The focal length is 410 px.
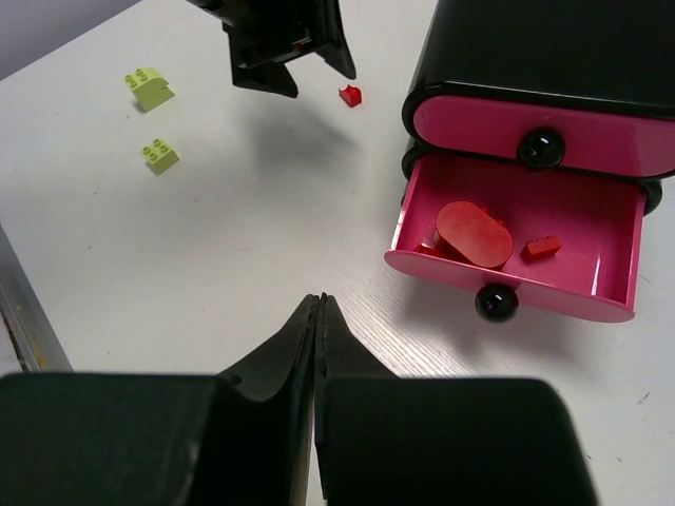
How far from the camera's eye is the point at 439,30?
1.002ft

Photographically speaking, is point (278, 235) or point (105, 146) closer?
point (278, 235)

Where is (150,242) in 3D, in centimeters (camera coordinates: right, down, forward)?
(-21.5, -1.9, 47.1)

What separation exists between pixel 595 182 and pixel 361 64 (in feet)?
1.184

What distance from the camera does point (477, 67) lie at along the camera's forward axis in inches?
10.82

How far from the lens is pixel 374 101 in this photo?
1.737 feet

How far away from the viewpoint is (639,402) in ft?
1.096

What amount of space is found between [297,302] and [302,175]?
0.160m

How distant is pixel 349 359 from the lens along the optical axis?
0.088 meters

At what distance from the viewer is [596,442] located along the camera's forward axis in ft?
1.066

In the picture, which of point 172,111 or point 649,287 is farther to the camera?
point 172,111

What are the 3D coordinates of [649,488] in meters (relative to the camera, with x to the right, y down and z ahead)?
(0.233, 0.172, 0.307)

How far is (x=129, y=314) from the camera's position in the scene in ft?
1.417

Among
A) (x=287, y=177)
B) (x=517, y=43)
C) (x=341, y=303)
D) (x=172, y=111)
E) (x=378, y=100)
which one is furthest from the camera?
(x=172, y=111)

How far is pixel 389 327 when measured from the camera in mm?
390

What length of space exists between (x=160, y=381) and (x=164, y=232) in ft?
1.582

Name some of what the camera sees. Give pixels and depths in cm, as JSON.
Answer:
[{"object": "red brick", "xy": [540, 248], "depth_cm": 32.0}]

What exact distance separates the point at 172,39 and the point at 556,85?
0.612 metres
